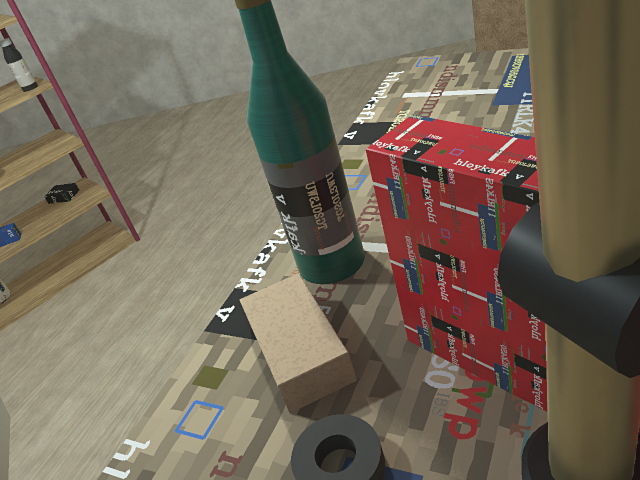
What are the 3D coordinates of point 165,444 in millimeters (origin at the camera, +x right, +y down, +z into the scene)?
(-134, 177, 514)

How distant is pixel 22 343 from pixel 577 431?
68.15 inches

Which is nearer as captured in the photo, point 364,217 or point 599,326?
point 599,326

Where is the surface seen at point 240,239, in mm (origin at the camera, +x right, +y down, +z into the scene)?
(-251, -2, 1876)

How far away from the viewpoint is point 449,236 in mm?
413

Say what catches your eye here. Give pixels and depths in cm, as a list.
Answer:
- bottle (299, 154): 53.8 cm

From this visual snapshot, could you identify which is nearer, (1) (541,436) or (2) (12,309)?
(1) (541,436)

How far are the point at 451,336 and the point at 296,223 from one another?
19.2 centimetres

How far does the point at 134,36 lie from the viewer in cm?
273.6

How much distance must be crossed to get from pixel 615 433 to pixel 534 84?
7.96 inches

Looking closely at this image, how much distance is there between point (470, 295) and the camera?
43.4 cm

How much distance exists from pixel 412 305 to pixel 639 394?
0.702 ft

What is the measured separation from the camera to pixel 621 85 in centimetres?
19.7

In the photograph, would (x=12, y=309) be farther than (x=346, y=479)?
Yes

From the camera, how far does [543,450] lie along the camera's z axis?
1.280 ft

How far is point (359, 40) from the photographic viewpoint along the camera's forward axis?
2737 mm

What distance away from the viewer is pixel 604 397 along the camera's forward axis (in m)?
0.297

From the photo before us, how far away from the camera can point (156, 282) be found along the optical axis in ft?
5.907
